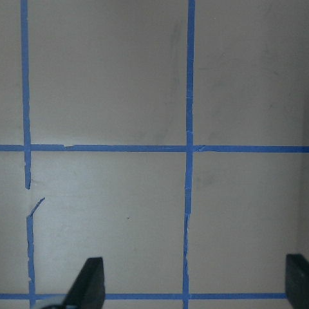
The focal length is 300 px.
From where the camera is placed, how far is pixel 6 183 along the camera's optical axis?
0.47 metres

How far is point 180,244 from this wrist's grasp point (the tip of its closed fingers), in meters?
0.33

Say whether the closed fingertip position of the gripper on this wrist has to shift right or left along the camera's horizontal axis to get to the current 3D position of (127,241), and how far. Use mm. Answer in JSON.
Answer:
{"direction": "left", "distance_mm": 62}

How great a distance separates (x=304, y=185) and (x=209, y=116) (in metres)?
0.19

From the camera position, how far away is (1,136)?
1.530 feet

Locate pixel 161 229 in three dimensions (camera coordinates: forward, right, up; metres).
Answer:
(0.473, 0.011, -0.119)

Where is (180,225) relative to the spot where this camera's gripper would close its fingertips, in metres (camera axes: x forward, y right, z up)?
(0.312, 0.020, -0.054)

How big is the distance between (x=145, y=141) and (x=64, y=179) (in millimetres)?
138

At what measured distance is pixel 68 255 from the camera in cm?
48.2

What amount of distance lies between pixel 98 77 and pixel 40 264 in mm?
307

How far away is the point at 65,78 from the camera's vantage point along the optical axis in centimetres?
45.3

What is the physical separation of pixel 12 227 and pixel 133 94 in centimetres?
28.1

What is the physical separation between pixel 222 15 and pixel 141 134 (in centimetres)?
21.4

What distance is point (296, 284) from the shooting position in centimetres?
12.9

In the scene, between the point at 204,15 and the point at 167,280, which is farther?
the point at 167,280

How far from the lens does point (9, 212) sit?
478 millimetres

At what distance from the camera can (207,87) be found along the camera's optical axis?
448 mm

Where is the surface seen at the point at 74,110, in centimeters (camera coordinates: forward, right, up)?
(45.8, -11.9, 6.6)

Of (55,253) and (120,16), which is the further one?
(55,253)

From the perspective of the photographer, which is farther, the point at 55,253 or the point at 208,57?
the point at 55,253

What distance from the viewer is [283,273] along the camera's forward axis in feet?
1.56

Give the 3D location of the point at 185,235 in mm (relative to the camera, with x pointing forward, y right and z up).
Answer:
(473, 49, -128)

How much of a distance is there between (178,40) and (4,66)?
0.857ft

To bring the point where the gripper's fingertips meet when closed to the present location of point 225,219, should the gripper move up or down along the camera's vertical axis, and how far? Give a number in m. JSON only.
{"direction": "down", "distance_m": 0.045}

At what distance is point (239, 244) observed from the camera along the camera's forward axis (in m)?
0.47
